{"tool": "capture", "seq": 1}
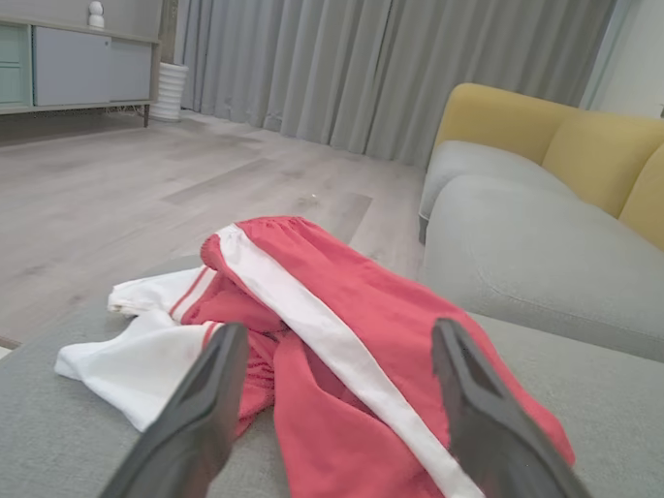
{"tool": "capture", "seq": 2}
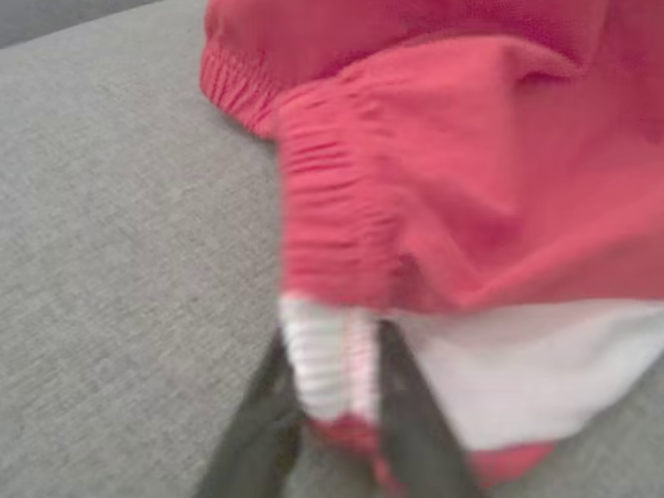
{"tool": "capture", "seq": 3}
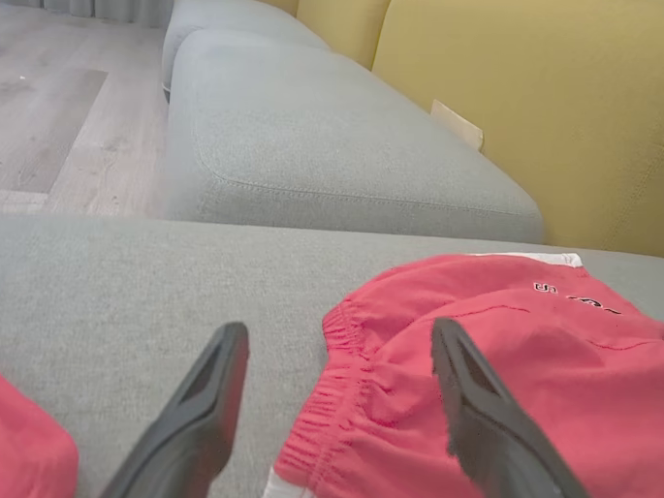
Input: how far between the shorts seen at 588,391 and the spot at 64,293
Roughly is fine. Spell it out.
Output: one foot
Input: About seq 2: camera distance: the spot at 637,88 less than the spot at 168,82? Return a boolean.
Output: true
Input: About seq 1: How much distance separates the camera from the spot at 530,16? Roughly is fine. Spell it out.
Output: eleven feet
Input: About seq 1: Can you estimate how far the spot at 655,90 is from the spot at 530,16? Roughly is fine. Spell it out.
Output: five feet
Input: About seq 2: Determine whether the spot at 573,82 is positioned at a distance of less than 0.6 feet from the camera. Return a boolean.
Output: true
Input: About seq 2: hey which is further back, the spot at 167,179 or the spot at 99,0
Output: the spot at 99,0
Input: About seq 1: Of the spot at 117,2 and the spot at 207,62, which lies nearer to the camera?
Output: the spot at 117,2
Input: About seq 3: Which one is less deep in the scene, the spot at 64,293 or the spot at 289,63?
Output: the spot at 64,293
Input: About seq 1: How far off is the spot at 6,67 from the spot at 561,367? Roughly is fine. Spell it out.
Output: seven feet
